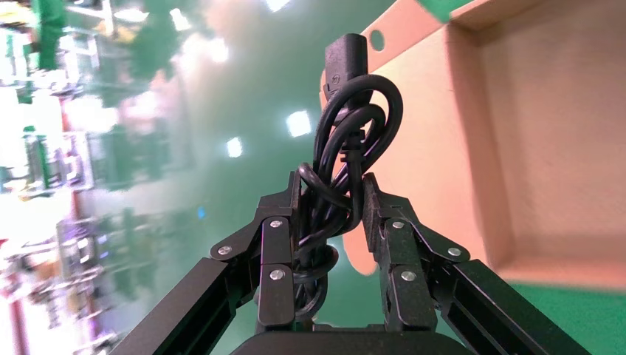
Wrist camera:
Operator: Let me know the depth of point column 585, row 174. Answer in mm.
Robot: 269mm
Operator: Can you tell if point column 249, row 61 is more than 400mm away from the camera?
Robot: Yes
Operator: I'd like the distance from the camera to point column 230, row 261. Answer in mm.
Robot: 106mm
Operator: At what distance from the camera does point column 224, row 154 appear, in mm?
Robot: 698mm
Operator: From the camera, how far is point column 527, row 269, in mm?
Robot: 281mm
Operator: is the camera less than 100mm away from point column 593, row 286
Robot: No
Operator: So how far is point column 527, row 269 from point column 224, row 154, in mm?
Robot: 582mm
